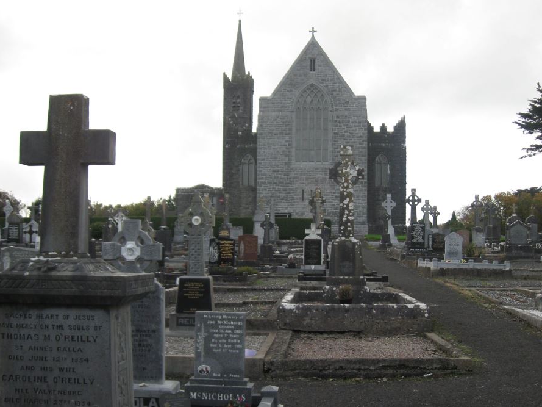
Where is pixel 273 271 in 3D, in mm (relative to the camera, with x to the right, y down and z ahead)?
(86, 2359, 20891)

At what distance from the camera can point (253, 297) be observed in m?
13.8

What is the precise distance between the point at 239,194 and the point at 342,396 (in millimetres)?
38474

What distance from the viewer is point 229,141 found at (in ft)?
149

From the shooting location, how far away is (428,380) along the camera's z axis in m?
6.55

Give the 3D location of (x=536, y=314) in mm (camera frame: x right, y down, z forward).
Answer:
(4547, 1902, 10212)

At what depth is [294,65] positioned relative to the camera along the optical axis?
141 feet

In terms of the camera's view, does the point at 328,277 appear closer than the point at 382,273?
Yes

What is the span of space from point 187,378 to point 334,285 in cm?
435

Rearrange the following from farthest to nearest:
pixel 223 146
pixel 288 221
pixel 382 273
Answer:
pixel 223 146 > pixel 288 221 > pixel 382 273

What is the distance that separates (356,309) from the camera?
9.14 m

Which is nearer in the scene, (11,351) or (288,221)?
(11,351)

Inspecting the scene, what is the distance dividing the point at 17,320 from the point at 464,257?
19799mm

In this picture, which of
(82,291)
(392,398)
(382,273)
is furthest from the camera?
(382,273)

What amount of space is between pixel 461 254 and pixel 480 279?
2489mm

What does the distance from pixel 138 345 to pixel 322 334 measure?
4.52 m

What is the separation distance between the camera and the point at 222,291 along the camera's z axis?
50.1 feet

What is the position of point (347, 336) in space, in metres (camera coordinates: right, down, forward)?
(1.14, 1.98, 8.91)

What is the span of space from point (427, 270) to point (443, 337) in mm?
11318

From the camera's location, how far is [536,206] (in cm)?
5076

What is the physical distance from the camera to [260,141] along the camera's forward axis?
4317 cm

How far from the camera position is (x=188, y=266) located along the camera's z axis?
1144cm

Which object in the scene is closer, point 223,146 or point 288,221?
point 288,221
